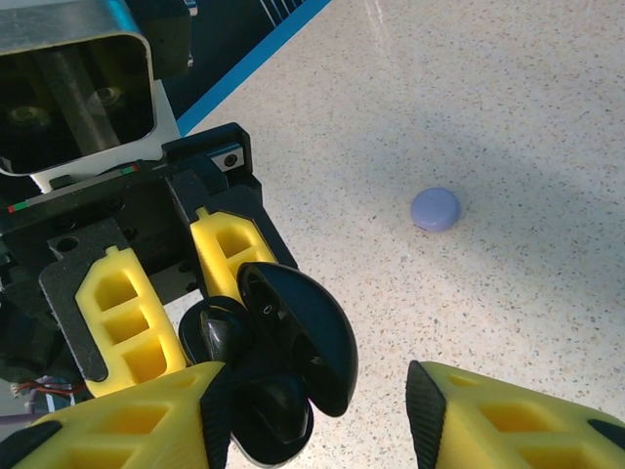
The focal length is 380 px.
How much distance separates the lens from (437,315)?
1.180 ft

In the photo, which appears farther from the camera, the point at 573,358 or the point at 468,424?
the point at 573,358

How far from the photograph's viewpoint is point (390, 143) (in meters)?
0.48

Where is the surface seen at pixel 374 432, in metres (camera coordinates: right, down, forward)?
(0.053, 0.170, 0.334)

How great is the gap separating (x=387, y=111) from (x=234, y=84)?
32.0 cm

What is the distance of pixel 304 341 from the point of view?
3.83 inches

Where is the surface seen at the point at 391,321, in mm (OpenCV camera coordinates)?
(75, 82, 374)

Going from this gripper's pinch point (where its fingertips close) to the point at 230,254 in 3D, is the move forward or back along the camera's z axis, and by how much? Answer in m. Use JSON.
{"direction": "forward", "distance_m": 0.040}

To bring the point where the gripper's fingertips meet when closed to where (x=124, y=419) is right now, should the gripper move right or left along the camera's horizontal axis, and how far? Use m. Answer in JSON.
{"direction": "left", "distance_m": 0.037}

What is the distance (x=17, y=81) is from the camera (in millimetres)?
81

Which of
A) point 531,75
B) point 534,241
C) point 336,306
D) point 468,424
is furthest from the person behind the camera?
point 531,75

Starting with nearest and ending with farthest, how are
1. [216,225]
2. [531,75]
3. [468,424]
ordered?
1. [468,424]
2. [216,225]
3. [531,75]

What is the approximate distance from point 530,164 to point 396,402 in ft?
0.90

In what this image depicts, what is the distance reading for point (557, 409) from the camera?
0.212ft

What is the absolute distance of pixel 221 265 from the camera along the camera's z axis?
0.12 metres

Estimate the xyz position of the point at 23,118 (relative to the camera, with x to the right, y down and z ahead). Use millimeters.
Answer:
(-70, -29, 91)

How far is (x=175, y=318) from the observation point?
18.95 inches

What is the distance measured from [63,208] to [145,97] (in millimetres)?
49

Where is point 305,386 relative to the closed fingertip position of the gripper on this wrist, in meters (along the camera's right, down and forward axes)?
(-0.004, 0.004, 0.006)

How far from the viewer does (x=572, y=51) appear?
43.6 cm

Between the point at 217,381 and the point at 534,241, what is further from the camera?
the point at 534,241

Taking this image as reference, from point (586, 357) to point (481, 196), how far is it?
17.3 cm

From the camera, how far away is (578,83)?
0.41 metres

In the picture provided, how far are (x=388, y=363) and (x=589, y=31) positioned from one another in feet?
1.46

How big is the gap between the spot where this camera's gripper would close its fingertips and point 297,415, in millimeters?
11
